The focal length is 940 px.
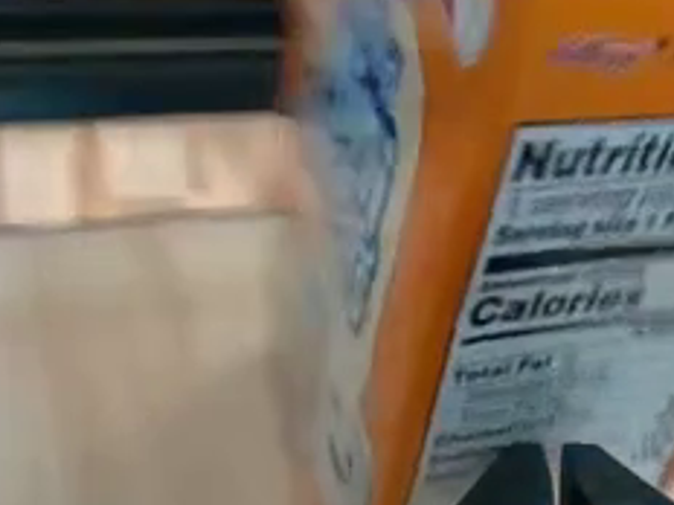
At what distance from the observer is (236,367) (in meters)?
0.19

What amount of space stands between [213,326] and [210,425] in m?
0.02

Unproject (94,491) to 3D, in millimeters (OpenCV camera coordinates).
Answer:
(-41, 41, 166)

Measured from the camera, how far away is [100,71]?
0.49 metres

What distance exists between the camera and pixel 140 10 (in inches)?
20.56

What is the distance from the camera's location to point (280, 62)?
508 millimetres

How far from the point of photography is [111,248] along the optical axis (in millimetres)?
209

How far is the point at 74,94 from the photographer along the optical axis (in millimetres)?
483

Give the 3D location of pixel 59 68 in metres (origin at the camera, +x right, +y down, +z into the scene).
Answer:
(-0.129, -0.087, 0.486)

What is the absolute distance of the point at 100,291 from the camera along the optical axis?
0.20m

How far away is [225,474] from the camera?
17.0 centimetres

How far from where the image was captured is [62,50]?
0.50 meters

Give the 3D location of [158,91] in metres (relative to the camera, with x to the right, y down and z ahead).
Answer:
(-0.085, -0.078, 0.491)
